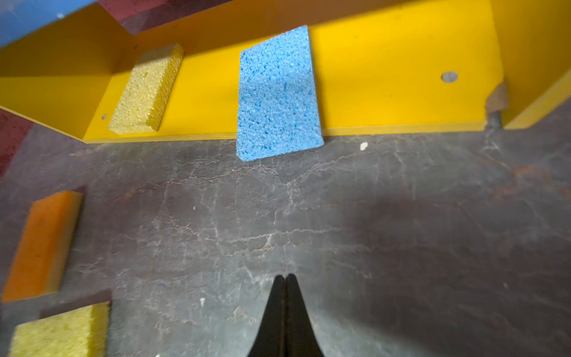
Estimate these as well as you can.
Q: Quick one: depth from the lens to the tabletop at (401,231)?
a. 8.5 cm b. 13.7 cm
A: b
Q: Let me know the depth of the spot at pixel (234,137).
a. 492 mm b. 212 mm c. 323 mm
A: b
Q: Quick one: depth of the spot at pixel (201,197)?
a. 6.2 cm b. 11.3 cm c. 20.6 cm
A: c
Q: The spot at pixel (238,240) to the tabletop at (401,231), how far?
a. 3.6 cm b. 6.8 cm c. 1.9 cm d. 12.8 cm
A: d
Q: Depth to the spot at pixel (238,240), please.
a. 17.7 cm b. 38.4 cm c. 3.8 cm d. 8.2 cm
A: a
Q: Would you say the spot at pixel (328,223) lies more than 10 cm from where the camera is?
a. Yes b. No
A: a
